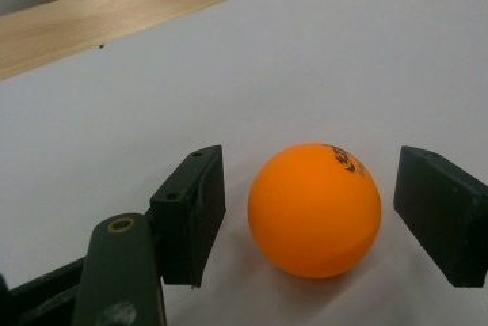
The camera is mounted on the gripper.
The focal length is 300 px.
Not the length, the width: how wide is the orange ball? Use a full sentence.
To grasp the orange ball, the gripper must open about 1.5 inches.

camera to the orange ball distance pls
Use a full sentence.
From the lens, the orange ball is about 3.1 inches away.

